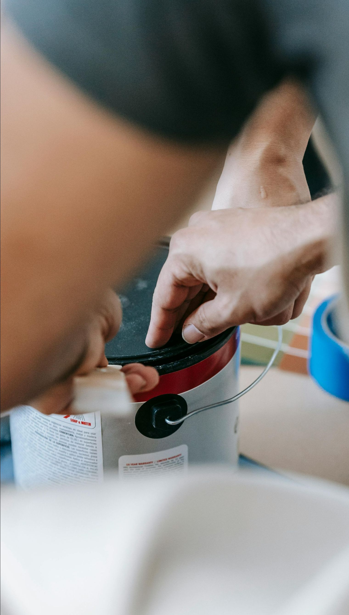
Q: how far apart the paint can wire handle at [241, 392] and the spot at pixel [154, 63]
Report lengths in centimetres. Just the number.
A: 28.9
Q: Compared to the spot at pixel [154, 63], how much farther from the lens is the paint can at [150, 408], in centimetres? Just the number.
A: 17.3
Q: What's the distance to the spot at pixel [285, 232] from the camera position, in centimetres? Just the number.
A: 45.6
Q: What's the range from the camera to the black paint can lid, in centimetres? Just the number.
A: 56.8
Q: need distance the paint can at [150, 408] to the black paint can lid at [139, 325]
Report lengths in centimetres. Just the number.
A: 6.3
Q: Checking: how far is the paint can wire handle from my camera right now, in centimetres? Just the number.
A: 58.8
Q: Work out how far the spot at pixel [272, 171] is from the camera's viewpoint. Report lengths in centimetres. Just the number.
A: 55.8
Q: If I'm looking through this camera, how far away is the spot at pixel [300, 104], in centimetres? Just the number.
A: 56.5
